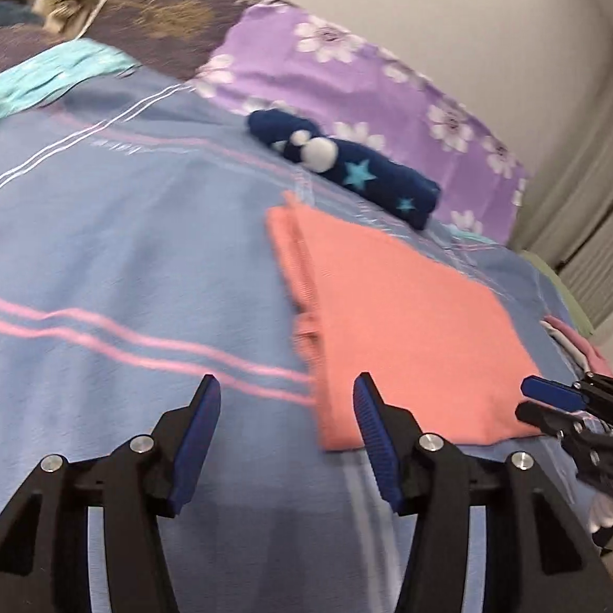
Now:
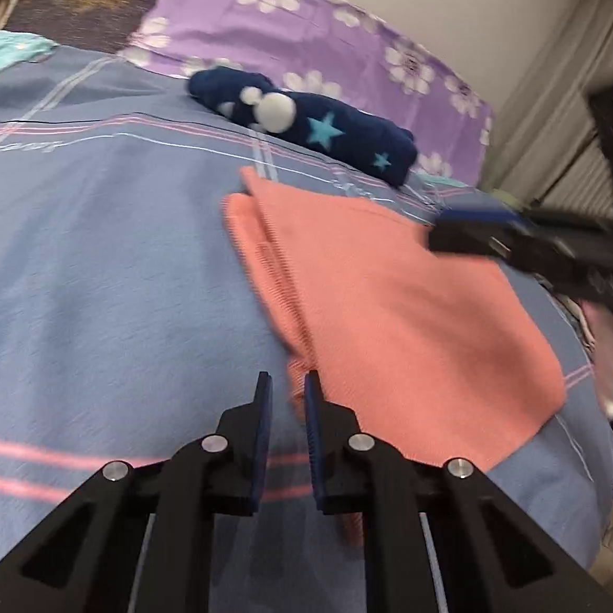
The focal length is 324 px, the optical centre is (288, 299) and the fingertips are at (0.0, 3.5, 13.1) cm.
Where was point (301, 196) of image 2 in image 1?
[331, 220]
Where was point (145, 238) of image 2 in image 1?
[205, 224]
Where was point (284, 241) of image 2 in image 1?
[307, 243]
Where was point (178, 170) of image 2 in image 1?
[234, 185]
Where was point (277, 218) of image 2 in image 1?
[309, 229]
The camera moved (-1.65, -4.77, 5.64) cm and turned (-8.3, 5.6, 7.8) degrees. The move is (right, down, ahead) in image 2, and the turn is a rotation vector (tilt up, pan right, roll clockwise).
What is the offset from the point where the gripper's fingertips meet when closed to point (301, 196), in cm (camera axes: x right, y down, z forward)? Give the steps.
Same point in image 1: (331, 220)
Lens distortion: small
With the camera's turn undone = (331, 220) rotated by (8.3, -5.6, -7.8) degrees = (286, 166)
Parallax in y = 166 − 196 = -30 px
Pixels from centre = 166 − 299 = -133 px
Depth = (focal length × move down − pixels from centre × move ahead) / parallax = (324 × (-4.77) − (-133) × 5.64) / (-30) = (-1545.48 − (-750.12)) / (-30) = -795.36 / (-30) = 26.5 cm
Right of the camera ≈ 1.1 cm
Down from the camera ≈ -8.7 cm
From the fingertips = (right, down, depth) − fingertips = (1.1, -8.7, 26.5) − (0.0, 3.5, 13.1) = (1.1, -12.2, 13.4) cm
Between the fingers? no
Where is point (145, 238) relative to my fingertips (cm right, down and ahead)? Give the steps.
Same point in image 1: (205, 224)
Lens distortion: noticeable, but triangulation still works here
With the camera's turn undone = (205, 224) rotated by (8.3, -5.6, -7.8) degrees = (152, 185)
Parallax in y = 185 − 238 = -53 px
Pixels from centre = 185 − 299 = -114 px
Depth = (focal length × move down − pixels from centre × move ahead) / parallax = (324 × (-4.77) − (-114) × 5.64) / (-53) = (-1545.48 − (-642.96)) / (-53) = -902.52 / (-53) = 17.0 cm
Right of the camera ≈ -8.2 cm
Down from the camera ≈ -3.6 cm
From the fingertips = (right, down, depth) − fingertips = (-8.2, -3.6, 17.0) − (0.0, 3.5, 13.1) = (-8.2, -7.1, 3.9) cm
Between the fingers? no
